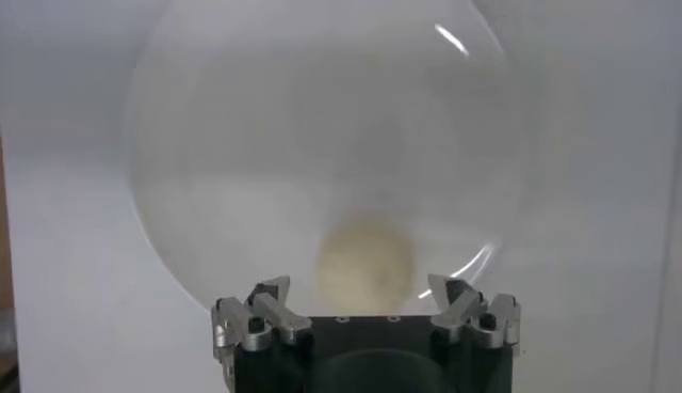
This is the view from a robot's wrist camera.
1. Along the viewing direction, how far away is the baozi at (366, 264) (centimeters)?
30.8 cm
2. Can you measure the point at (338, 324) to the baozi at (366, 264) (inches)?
5.8 in
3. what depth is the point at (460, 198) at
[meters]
0.308 m
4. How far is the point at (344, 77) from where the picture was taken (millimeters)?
286 mm
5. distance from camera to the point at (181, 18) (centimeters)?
25.6 cm
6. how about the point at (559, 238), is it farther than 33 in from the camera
no
